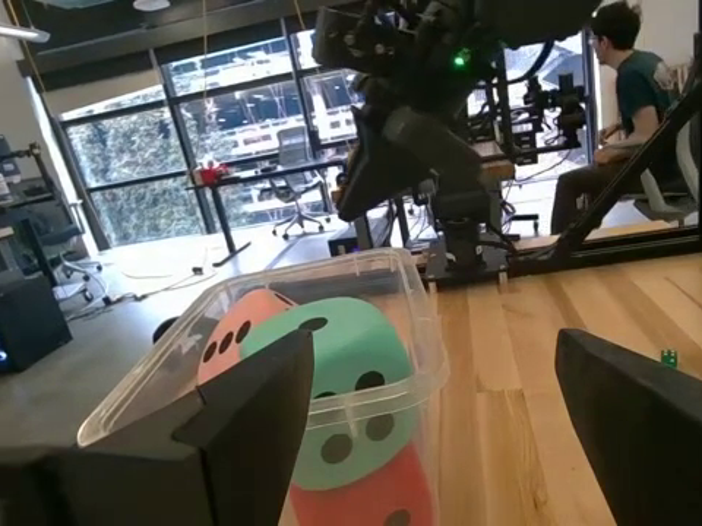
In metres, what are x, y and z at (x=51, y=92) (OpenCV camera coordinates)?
(-2.787, -1.597, 4.709)

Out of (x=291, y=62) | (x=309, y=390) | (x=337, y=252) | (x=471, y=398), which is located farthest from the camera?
(x=291, y=62)

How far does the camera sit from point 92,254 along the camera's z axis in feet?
16.485

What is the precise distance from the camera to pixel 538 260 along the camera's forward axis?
2.274ft

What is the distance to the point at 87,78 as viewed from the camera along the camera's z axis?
182.01 inches

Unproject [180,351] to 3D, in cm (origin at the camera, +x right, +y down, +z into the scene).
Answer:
(-12.3, 6.5, 35.7)

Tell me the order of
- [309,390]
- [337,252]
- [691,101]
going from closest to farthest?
[309,390]
[691,101]
[337,252]

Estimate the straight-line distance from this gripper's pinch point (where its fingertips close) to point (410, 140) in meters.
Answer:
0.173

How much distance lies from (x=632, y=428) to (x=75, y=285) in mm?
4919

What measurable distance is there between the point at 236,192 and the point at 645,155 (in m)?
4.273

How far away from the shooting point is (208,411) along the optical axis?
0.068 m

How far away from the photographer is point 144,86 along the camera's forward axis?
4541 millimetres

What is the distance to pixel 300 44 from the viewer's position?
4.176 metres

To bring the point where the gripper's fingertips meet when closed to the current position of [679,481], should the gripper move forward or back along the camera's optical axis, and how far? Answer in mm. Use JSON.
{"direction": "back", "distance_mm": 44}

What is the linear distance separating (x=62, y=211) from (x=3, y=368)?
4.802ft

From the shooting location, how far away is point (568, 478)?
32.4cm

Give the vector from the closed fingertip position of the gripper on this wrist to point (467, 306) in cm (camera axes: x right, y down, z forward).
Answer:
(14.1, 4.0, 53.9)

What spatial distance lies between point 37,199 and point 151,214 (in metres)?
1.085

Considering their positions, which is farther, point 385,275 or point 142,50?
point 142,50

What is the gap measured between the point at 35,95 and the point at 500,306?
5.388 meters

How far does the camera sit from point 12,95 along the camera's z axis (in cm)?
459.5

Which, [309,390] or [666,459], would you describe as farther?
[309,390]

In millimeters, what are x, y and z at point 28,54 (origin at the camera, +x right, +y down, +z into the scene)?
(-2931, -1906, 4617)

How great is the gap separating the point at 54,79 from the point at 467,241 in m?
5.202

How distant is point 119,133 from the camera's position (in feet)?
15.458

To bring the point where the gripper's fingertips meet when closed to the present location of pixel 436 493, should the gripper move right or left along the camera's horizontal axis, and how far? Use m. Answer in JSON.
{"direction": "right", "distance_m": 0.042}
